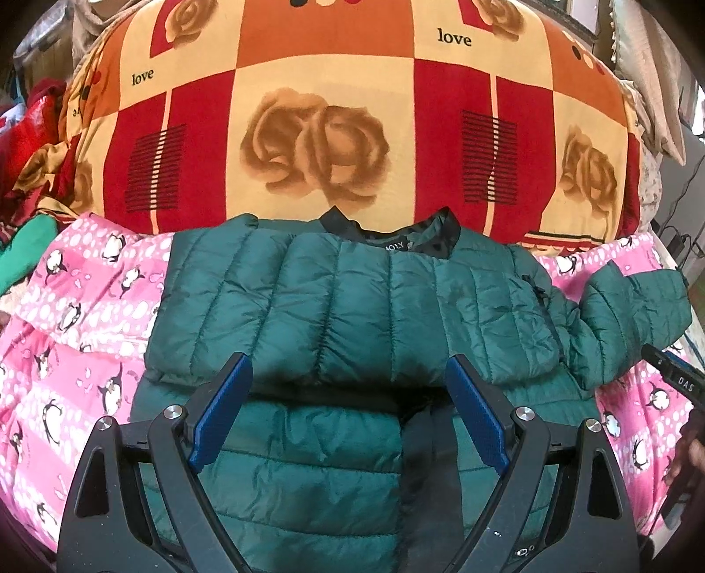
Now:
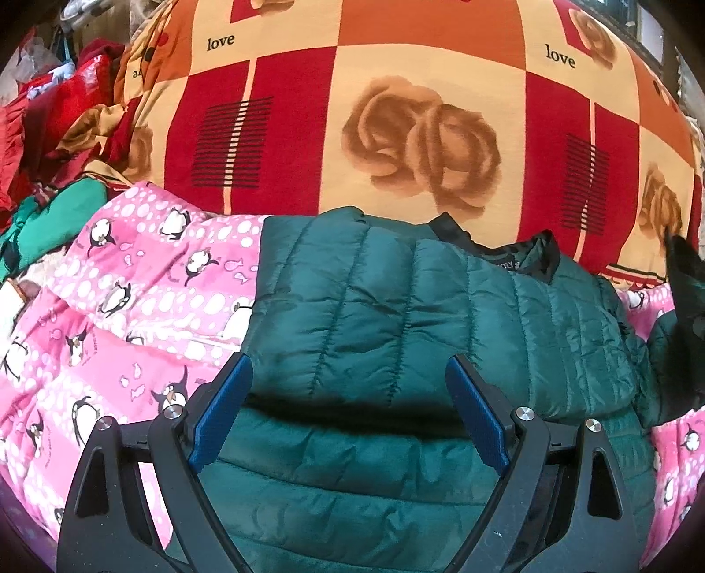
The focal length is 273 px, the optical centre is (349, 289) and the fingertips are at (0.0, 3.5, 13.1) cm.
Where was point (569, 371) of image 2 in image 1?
[455, 340]
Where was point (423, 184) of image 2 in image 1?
[313, 183]
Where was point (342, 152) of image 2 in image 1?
[241, 166]
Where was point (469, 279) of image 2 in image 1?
[338, 262]
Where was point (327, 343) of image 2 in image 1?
[203, 326]
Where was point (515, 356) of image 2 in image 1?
[378, 328]
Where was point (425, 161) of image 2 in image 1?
[314, 162]
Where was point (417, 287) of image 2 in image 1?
[283, 275]
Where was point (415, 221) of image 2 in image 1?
[308, 218]
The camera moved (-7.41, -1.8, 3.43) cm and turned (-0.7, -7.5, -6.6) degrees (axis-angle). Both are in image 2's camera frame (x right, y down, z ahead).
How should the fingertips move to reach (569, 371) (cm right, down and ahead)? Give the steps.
Match in image 1: (455, 340)
Lens distortion: too large to triangulate
Depth by eye ≈ 16.4 cm
Right of the camera ≈ 18.4 cm
Down from the camera ≈ 6.9 cm
From the fingertips = (right, down, depth) - fingertips = (18.4, 6.9, 16.4) - (0.0, 3.5, 13.1) = (18.4, 3.4, 3.3) cm
Is that point where the fingertips would close? no
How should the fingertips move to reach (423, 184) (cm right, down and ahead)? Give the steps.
Match in image 1: (313, 183)
Lens distortion: too large to triangulate
Depth by eye ≈ 30.0 cm
Right of the camera ≈ 8.9 cm
Down from the camera ≈ -12.5 cm
From the fingertips = (right, down, depth) - fingertips = (8.9, -12.5, 30.0) - (0.0, 3.5, 13.1) = (8.9, -16.0, 16.9) cm
Is that point where the fingertips would close? no
